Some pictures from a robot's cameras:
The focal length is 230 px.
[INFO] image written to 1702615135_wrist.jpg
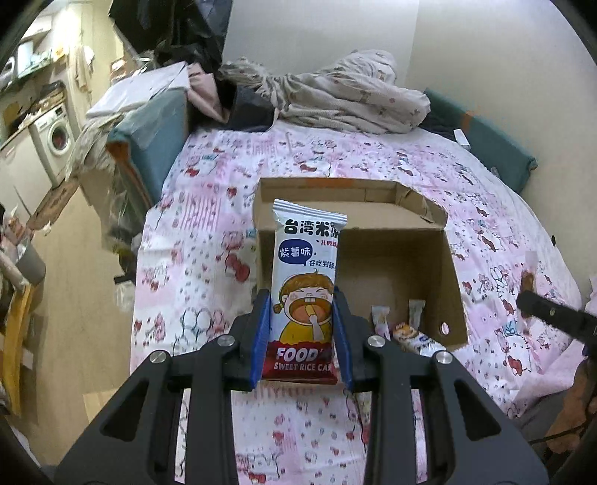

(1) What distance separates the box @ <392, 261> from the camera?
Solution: It's about 0.386 m away.
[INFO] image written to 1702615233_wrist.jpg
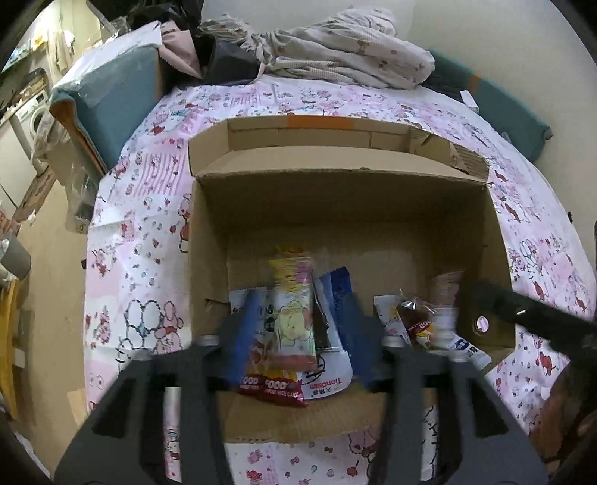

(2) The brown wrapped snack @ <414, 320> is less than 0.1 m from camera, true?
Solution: No
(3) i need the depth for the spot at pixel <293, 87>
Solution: 0.637 m, roughly.
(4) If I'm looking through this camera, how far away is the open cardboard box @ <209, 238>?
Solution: Maybe 0.170 m.
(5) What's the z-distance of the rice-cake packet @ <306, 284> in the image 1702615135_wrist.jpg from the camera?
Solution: About 0.114 m from the camera.
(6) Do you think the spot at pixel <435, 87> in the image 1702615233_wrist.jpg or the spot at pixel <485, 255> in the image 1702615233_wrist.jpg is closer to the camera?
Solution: The spot at pixel <485, 255> in the image 1702615233_wrist.jpg is nearer the lens.
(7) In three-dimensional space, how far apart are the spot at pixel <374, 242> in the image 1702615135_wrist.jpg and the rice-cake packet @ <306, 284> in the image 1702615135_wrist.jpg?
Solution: About 0.240 m apart.
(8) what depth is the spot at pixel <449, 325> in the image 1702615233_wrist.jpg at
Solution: About 0.198 m from the camera.
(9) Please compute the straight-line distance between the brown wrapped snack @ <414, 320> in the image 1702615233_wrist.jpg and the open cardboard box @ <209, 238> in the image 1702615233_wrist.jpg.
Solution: Estimated: 0.219 m.
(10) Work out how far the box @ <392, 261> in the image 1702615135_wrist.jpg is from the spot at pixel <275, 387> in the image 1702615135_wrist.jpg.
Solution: My estimate is 0.283 m.
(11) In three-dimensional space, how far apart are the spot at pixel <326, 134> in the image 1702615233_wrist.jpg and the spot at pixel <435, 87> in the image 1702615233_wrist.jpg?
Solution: Straight line: 1.065 m.
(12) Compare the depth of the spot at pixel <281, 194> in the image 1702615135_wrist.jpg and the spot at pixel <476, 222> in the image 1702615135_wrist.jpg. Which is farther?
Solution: Probably the spot at pixel <476, 222> in the image 1702615135_wrist.jpg.
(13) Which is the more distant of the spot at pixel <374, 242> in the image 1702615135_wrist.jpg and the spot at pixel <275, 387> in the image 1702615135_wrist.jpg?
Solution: Looks like the spot at pixel <374, 242> in the image 1702615135_wrist.jpg.
